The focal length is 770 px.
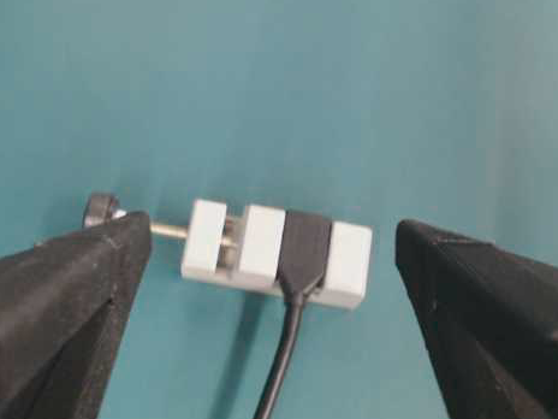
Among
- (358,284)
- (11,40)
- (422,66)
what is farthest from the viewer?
(422,66)

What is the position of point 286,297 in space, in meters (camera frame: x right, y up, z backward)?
(0.003, -0.031, -0.272)

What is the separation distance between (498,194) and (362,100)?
69 mm

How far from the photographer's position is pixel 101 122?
30.6 centimetres

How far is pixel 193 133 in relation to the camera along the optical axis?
1.018ft

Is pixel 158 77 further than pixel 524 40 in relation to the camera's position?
No

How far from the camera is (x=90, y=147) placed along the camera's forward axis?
11.87 inches

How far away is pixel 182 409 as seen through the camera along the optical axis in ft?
0.89

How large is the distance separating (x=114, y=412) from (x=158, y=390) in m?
0.02

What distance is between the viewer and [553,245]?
316 mm

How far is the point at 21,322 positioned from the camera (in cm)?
10.2

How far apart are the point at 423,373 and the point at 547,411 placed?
0.653ft

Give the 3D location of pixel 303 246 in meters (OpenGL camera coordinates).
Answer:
(0.009, -0.013, -0.277)

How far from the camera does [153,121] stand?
30.9cm

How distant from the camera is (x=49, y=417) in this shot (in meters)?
0.13

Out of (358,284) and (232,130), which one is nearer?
(358,284)

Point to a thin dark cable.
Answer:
(283, 367)

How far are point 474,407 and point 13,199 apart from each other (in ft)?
0.69
